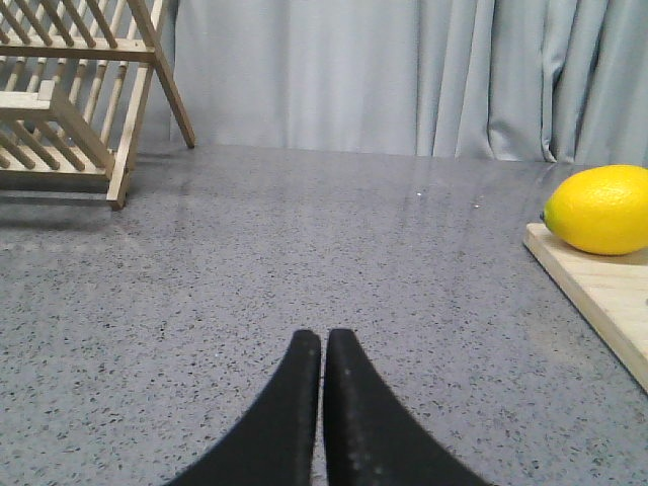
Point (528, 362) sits 28.0 cm from the camera.
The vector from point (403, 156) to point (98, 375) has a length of 56.6 cm.
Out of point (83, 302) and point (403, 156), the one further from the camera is point (403, 156).
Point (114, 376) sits 25.7 cm from the camera.
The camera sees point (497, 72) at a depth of 71.8 cm.
